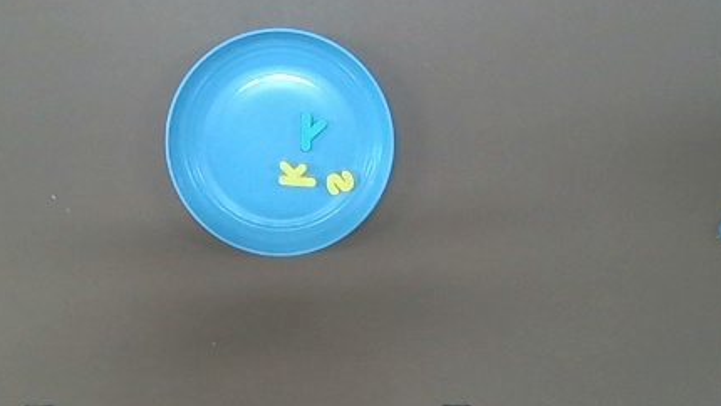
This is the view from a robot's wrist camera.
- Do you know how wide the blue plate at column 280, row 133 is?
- 19.5 centimetres
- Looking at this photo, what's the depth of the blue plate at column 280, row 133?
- 57.7 centimetres
